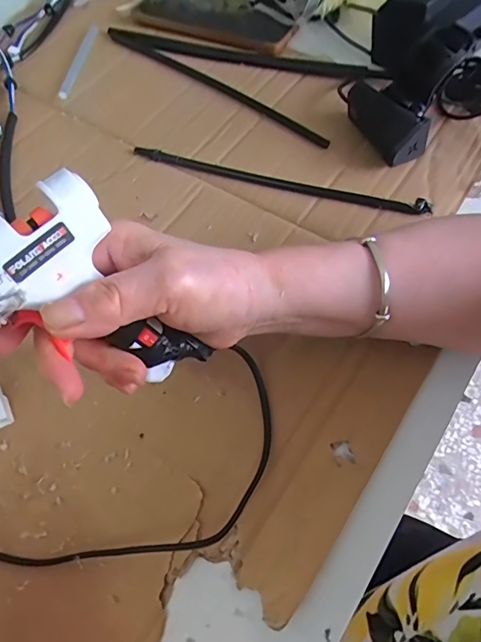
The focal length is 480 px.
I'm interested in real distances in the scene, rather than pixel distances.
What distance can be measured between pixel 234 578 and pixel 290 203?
0.259 metres

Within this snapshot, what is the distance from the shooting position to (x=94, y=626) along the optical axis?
24.1 centimetres

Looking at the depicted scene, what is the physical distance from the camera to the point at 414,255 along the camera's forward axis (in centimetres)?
26.3

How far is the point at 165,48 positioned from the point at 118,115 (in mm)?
108

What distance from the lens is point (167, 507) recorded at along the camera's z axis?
26.6 cm

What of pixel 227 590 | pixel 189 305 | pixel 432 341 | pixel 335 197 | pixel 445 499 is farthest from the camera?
pixel 445 499

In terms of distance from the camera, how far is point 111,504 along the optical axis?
26.8 cm

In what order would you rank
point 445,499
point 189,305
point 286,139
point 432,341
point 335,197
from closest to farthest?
point 189,305 < point 432,341 < point 335,197 < point 286,139 < point 445,499

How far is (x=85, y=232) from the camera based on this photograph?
0.661ft

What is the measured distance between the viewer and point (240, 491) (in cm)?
26.7

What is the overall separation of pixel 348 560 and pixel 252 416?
0.092 metres

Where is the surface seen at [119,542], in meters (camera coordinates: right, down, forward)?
(-0.066, 0.120, 0.258)

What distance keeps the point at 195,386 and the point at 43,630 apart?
0.483 ft

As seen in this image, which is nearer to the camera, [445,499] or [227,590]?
[227,590]

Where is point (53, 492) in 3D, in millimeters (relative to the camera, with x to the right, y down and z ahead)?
(-108, 99, 275)

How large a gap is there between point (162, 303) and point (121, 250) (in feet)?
0.122

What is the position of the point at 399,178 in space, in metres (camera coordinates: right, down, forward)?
(0.122, -0.109, 0.365)

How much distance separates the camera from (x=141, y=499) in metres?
0.269

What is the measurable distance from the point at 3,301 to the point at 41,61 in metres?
0.414

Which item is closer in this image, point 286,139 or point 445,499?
point 286,139

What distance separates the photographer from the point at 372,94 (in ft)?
1.251

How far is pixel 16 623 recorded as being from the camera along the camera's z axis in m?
0.243

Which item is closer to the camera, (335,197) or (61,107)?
(335,197)
